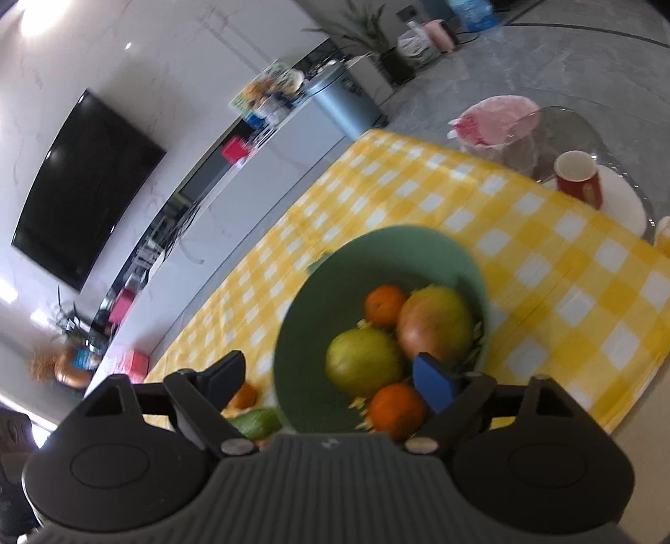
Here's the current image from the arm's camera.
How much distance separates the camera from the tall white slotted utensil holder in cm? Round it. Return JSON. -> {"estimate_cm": null}
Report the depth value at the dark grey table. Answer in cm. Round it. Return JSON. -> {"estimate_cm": null}
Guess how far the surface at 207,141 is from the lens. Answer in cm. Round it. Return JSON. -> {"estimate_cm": 166}
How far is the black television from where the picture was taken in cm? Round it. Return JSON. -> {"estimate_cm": 141}
